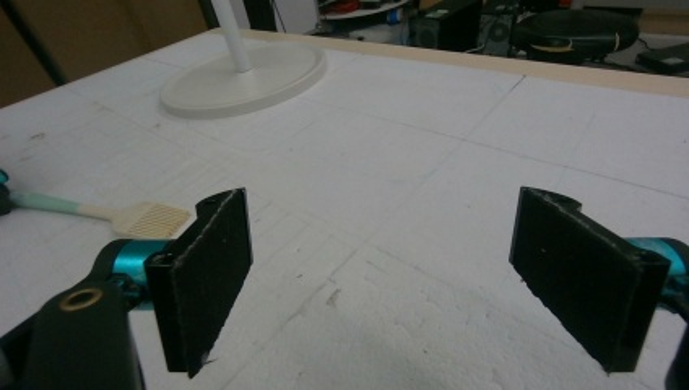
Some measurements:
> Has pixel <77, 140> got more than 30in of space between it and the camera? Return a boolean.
False
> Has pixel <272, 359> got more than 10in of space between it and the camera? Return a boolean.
False
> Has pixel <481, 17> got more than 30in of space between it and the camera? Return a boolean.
True
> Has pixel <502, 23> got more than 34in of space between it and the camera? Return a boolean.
True
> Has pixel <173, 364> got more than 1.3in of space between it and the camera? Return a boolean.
True
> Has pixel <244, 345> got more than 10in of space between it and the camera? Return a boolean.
False
